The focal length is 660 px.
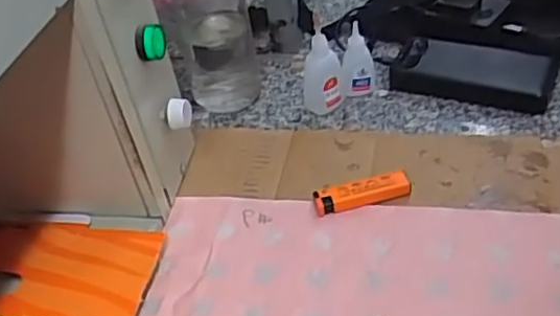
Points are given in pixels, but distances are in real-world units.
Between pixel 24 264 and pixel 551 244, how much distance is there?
1.338 ft

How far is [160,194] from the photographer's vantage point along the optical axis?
0.567 m

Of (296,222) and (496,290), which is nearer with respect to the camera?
(496,290)

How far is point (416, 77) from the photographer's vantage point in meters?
0.652

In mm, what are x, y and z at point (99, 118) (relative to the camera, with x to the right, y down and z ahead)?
(-134, -29, 497)

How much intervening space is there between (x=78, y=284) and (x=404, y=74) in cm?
36.1

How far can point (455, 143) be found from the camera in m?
0.593

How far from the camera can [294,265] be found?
515 mm

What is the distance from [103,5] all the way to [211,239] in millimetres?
204

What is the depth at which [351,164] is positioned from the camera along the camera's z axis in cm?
59.2

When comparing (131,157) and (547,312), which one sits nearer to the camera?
(547,312)

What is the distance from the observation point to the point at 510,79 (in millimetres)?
616

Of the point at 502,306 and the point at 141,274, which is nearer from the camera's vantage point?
the point at 502,306

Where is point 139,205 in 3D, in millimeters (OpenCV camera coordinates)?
(-117, 40, 558)

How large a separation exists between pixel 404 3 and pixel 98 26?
1.335ft

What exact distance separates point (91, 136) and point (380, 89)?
307 mm

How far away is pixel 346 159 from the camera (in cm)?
59.7

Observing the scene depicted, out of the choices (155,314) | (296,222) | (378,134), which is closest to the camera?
(155,314)

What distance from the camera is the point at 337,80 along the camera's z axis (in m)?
0.651

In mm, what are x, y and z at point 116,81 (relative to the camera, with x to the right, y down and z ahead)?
(-119, -56, 485)

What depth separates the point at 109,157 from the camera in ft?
1.733

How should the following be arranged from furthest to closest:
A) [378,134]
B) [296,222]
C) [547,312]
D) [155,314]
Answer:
[378,134], [296,222], [155,314], [547,312]

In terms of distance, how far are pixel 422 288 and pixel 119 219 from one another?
0.260m
